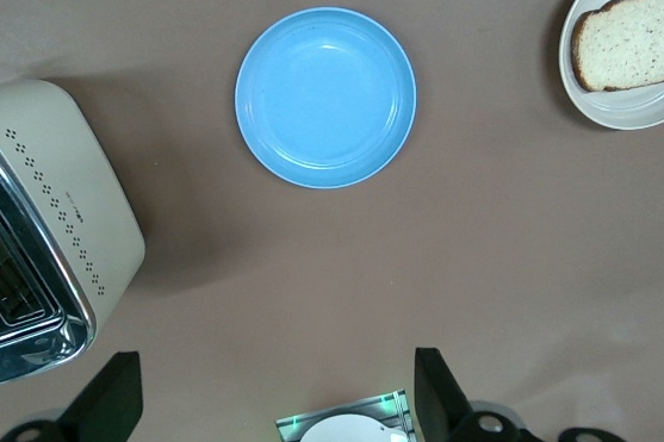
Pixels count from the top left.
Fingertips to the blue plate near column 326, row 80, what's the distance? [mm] 393
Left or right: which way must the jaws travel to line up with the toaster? left
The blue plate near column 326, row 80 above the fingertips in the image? yes
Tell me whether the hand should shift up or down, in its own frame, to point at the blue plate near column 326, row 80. up
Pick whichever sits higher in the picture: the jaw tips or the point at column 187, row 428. the jaw tips
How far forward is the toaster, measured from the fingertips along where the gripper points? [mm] 205
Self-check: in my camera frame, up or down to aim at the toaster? up
